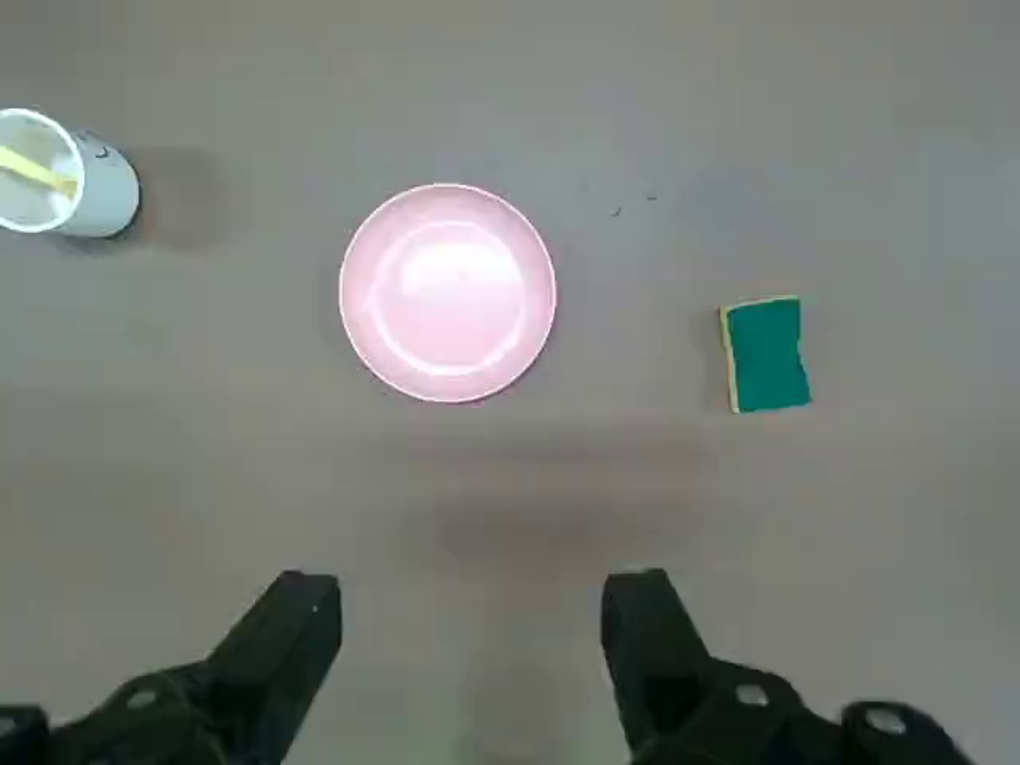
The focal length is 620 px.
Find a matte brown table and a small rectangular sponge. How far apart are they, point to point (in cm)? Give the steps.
Matte brown table: at (893, 144), depth ≈ 56.5 cm
Small rectangular sponge: at (765, 356), depth ≈ 56.8 cm
Offset in the image plane ≈ 22.9 cm
Depth offset = 56.8 − 56.5 = 0.3 cm
Total distance = √(offset in the image plane² + depth offset²) = √(22.9² + 0.3²) = 22.9 cm
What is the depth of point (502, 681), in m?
0.627
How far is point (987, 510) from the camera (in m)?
0.601
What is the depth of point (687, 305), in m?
0.585
